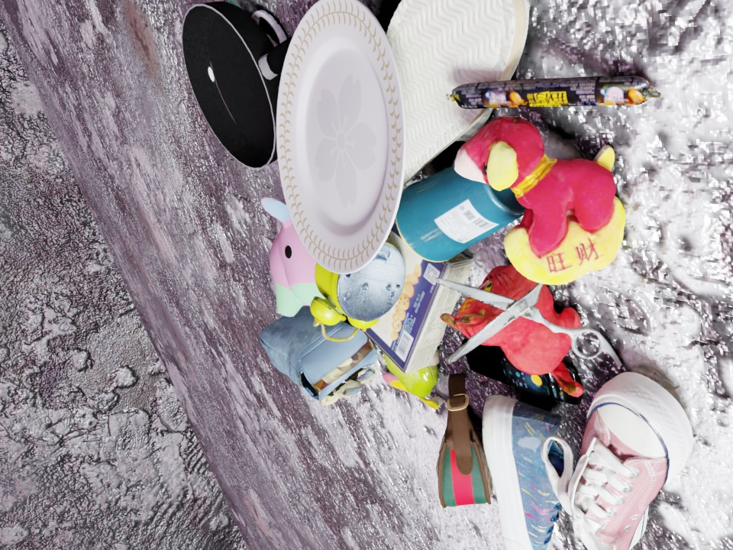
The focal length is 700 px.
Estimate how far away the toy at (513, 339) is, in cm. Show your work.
Edge pixels: (447, 314), (580, 395)
Physical size across the view ~ 13.6 cm
Size in the image = sqrt((580 - 447)**2 + (395 - 314)**2) = 156 px
Distance from the camera = focal length * physical size / size in the image = 700 * 13.6 / 156 = 61.0 cm
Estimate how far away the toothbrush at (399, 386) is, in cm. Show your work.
Edge pixels: (383, 373), (441, 404)
Physical size across the view ~ 8.7 cm
Size in the image = sqrt((441 - 383)**2 + (404 - 373)**2) = 66 px
Distance from the camera = focal length * physical size / size in the image = 700 * 8.7 / 66 = 92.3 cm
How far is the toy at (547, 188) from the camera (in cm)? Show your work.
Edge pixels: (454, 166), (613, 166)
Physical size across the view ~ 11.5 cm
Size in the image = 613 - 454 = 159 px
Distance from the camera = focal length * physical size / size in the image = 700 * 11.5 / 159 = 50.6 cm
